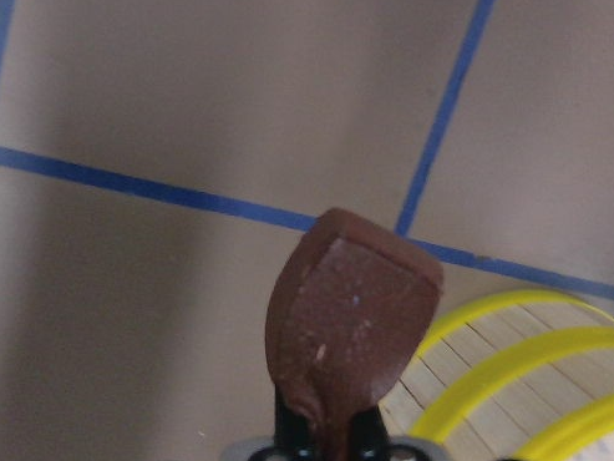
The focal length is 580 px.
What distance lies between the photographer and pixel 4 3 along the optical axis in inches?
10.40

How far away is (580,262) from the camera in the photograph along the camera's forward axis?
39.5 cm

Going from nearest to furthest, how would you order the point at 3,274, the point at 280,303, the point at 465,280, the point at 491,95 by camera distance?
the point at 280,303, the point at 3,274, the point at 491,95, the point at 465,280

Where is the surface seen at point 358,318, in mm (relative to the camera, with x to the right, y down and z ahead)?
(12, 21, 138)

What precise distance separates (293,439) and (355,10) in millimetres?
244

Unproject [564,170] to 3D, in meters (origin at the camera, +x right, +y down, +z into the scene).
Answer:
(0.162, -0.038, 0.369)

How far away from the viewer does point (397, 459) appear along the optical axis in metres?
0.117

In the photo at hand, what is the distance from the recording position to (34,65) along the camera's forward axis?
0.905 feet

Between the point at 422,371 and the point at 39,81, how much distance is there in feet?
0.875

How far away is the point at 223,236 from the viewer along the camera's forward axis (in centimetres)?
32.8

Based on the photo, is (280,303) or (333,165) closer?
(280,303)

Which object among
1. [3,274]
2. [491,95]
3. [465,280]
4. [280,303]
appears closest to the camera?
[280,303]

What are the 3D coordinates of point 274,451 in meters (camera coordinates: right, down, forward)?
(-0.007, 0.044, 0.118)

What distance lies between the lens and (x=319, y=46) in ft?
1.009

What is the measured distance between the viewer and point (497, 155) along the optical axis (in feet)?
1.162

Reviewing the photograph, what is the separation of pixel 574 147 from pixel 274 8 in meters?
0.207

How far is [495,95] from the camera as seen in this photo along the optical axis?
0.342 metres

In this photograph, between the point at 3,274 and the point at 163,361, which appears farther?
the point at 163,361

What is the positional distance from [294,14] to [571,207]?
0.217 metres

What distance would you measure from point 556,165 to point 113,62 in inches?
10.63

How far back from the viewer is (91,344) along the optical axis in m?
0.329

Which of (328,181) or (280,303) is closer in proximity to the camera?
(280,303)
